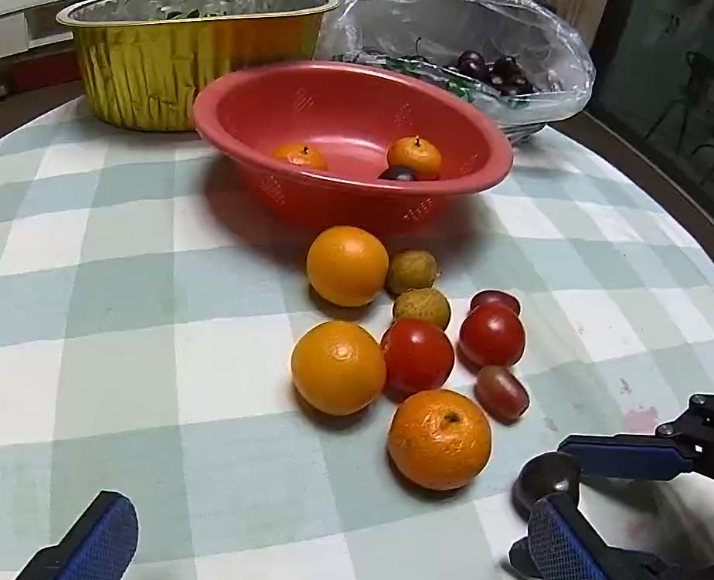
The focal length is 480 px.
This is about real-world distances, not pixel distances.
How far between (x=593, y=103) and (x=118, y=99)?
2775mm

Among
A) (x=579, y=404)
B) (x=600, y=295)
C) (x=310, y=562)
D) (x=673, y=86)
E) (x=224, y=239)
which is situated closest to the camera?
(x=310, y=562)

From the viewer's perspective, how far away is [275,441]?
6.90 inches

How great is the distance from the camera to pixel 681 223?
1.652 m

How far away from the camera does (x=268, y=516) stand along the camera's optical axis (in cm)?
15.2

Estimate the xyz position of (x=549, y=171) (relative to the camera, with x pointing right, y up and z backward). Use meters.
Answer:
(0.182, 0.118, -0.422)

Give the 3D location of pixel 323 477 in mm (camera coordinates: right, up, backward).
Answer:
(-12, -69, -167)

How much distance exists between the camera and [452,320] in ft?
0.796

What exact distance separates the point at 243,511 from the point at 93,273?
0.151m

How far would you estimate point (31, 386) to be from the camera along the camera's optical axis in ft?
0.553

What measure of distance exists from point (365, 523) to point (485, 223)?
226 mm

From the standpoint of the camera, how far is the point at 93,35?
27.8cm

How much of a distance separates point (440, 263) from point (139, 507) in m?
0.205

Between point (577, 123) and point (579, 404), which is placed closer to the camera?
point (579, 404)

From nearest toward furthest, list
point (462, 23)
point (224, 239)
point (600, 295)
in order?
point (224, 239) < point (600, 295) < point (462, 23)

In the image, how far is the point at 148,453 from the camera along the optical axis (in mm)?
160

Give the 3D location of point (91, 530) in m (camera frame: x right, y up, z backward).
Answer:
(-0.056, -0.049, -0.079)

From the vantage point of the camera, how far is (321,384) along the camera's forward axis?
0.561 ft

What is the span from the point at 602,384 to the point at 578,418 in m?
0.033

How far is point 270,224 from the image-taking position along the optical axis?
0.904 feet

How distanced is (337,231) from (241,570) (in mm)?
151

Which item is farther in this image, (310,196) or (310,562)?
(310,196)

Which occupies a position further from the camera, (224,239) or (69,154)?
(69,154)
